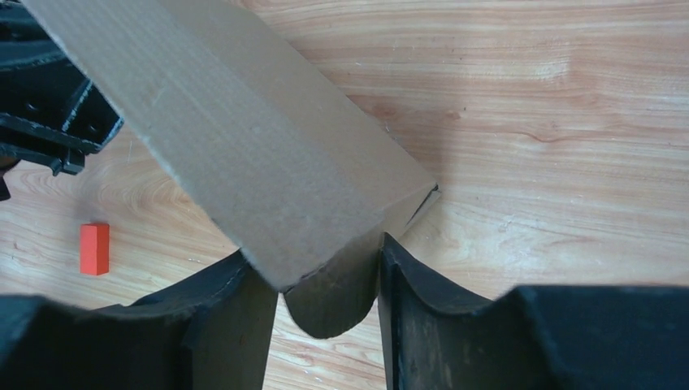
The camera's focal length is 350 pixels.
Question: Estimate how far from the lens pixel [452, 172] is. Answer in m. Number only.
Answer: 0.246

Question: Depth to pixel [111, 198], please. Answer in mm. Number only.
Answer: 354

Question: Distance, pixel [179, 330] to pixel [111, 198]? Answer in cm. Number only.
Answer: 36.3

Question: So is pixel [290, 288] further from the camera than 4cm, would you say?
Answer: Yes.

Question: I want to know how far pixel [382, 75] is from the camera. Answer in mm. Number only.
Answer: 260

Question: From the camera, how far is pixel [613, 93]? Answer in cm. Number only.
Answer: 21.4

